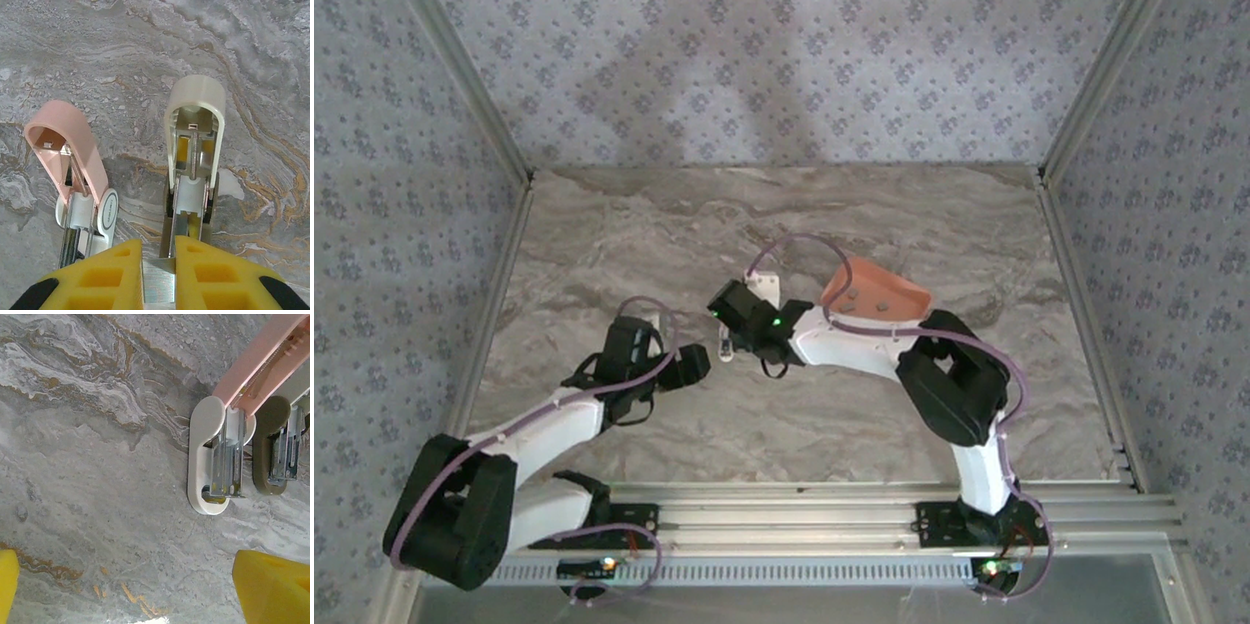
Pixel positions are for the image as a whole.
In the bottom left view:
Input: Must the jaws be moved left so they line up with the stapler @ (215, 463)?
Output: Nope
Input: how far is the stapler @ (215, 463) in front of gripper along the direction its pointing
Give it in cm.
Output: 6.1
